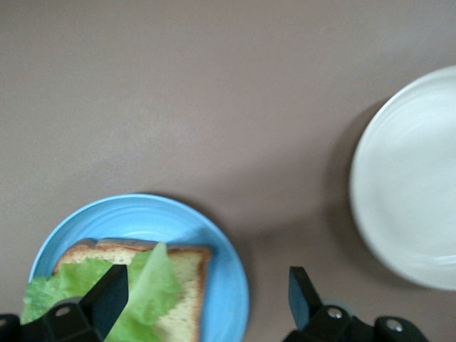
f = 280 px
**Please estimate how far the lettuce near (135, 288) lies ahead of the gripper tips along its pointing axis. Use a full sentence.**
Ignoring sideways offset, the lettuce near (135, 288) is ahead of the fingertips along the gripper's axis by 54 millimeters.

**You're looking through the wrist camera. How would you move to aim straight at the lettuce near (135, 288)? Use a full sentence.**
Depth aside, aligning with the lettuce near (135, 288) needs a move of 65 millimeters to the left and 41 millimeters down.

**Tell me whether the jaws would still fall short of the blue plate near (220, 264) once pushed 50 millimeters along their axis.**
Yes.

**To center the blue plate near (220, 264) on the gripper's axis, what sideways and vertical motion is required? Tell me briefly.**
Go 3 millimeters to the right and 36 millimeters down.

